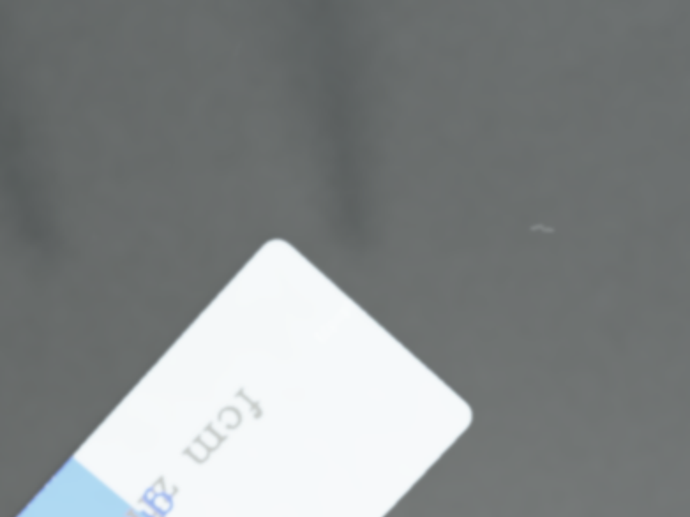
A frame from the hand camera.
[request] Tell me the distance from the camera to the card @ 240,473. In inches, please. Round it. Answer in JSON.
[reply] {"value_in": 7}
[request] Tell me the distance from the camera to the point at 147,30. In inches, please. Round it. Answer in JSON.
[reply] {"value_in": 7}
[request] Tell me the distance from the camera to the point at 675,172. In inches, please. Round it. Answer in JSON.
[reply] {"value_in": 7}
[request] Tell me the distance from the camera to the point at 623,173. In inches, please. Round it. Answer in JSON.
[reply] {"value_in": 7}
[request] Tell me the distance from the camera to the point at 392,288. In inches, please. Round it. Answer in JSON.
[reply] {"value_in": 7}
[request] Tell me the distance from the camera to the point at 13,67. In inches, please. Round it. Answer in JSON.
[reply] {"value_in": 7}
